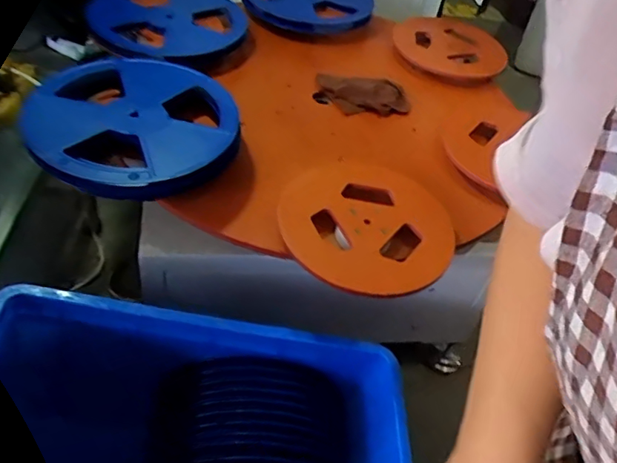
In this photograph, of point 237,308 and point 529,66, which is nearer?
point 237,308

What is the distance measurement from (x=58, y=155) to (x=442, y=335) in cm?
85.4

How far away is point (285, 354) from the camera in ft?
2.803

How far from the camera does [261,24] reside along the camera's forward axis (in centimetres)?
119.3

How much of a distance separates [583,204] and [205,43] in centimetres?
105.5

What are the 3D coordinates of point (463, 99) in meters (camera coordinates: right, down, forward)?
(0.319, -0.273, 1.146)

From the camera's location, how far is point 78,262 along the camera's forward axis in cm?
122.7

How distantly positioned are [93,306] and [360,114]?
0.603 meters

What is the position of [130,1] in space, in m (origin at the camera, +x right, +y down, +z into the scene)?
(-0.326, -0.421, 1.019)

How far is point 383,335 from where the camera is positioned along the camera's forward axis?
1142 millimetres

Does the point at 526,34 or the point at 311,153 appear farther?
the point at 526,34

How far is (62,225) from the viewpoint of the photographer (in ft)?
3.838

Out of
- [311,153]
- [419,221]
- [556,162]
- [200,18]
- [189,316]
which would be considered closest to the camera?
[556,162]

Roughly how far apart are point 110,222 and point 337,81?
0.631m

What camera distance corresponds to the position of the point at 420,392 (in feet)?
4.042

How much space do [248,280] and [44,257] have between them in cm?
47.0

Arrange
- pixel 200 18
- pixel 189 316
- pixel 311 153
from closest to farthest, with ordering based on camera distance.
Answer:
1. pixel 189 316
2. pixel 311 153
3. pixel 200 18

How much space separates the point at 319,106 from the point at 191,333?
1.701 feet

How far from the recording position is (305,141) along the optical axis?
0.972m

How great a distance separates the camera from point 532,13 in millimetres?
2180

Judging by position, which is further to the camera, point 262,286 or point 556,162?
point 262,286

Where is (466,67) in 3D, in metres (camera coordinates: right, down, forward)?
(0.348, -0.360, 1.221)

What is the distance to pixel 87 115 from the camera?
0.829 metres
